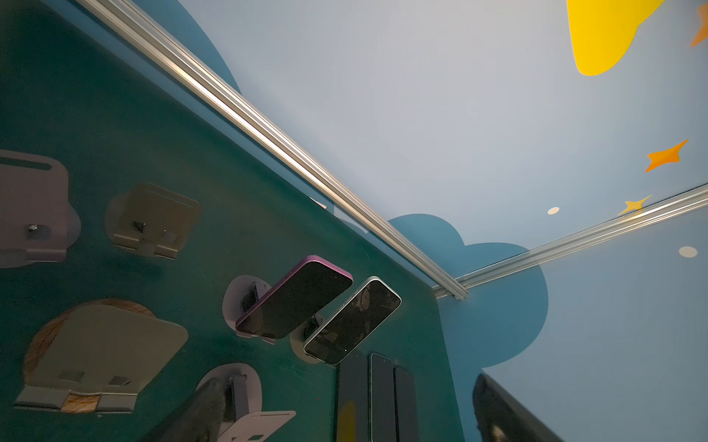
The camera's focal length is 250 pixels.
From where the picture was taken, pixel x=261, y=193 is about 45.6 centimetres away.
As for pixel x=365, y=151 and pixel x=479, y=64, the farther away is pixel x=365, y=151.
The vector from pixel x=242, y=288 to pixel x=479, y=64 has a length of 46.5 centimetres.
A string stretched from pixel x=355, y=182 to pixel x=261, y=193 would measure 20.0 centimetres.
Taking depth into account, pixel x=264, y=183 and pixel x=268, y=140 are 8.4 centimetres apart.
